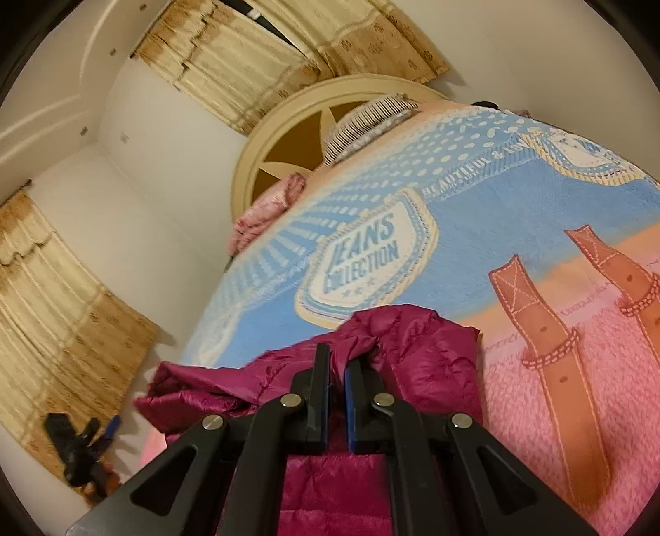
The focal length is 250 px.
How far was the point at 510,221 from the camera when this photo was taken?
0.279 m

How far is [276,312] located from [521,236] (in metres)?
0.521

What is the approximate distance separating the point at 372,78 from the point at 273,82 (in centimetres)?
64.5

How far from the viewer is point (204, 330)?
3.113 ft

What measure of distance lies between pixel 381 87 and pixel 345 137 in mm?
458

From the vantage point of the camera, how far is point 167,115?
1.388 metres

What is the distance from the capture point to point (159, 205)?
193.1 centimetres

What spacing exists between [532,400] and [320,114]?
5.619 feet

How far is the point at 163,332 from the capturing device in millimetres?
1628

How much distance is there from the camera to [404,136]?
2.851ft

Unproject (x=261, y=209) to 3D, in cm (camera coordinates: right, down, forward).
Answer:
(-39.4, -41.1, 132.2)

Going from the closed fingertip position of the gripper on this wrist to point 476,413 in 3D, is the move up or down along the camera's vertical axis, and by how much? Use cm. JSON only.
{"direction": "down", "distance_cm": 6.2}

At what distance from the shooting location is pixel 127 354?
1.276m

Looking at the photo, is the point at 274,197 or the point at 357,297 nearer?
the point at 357,297

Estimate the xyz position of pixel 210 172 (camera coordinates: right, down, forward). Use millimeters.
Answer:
(-978, -893, 1730)

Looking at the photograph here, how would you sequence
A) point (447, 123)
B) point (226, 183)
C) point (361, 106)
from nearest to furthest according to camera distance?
point (447, 123)
point (361, 106)
point (226, 183)

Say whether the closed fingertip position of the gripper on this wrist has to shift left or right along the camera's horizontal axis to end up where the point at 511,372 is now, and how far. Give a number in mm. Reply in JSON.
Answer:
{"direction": "right", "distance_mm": 160}

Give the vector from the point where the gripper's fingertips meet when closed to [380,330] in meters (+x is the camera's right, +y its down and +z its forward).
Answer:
(0.053, 0.017, 0.153)

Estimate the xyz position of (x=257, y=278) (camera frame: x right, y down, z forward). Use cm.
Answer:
(-26.7, -1.6, 87.2)

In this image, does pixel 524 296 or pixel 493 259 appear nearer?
pixel 524 296

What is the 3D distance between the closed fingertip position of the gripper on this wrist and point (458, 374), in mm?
118

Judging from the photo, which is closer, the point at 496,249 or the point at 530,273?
the point at 530,273

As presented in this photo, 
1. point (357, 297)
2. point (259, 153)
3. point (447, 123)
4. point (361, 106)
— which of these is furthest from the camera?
point (259, 153)

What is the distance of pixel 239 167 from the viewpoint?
1647 millimetres

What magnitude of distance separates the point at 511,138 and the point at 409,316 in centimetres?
48.0

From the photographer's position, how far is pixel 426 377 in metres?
0.193

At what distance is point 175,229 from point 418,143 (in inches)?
88.71
